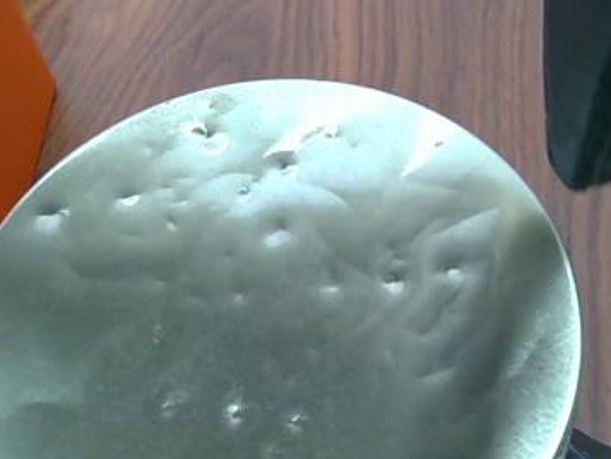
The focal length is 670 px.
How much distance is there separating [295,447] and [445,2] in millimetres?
220

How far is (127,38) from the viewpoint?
0.851 ft

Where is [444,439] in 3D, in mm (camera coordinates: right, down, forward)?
(16, 24, 72)

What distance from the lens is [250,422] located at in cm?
7.6

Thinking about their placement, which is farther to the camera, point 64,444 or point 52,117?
point 52,117

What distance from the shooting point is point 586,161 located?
0.246 feet

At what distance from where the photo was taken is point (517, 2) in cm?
25.2

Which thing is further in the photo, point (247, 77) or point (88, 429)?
point (247, 77)

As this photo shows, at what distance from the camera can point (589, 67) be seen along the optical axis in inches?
2.67

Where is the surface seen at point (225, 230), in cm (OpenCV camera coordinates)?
(-1.1, 0.0, 9.2)

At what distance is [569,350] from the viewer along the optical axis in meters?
0.077

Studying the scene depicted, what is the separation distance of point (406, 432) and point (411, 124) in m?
0.047

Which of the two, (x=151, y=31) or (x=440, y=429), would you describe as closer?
(x=440, y=429)

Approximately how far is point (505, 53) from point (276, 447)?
19.6cm

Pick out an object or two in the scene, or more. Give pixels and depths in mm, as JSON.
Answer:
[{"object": "gold round lid", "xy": [264, 372], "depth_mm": 79}]

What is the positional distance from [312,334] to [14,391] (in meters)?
0.037

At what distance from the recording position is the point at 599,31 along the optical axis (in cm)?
6.4

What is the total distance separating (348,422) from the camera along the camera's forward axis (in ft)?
0.245
